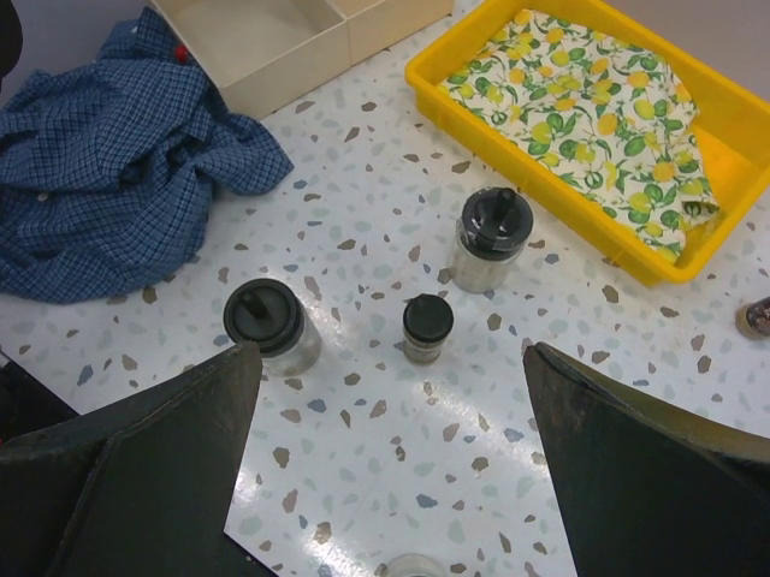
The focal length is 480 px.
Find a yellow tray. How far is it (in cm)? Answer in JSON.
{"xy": [730, 126], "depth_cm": 53.9}
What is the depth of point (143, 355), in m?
0.48
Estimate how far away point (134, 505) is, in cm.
7.9
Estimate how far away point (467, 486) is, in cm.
43.6
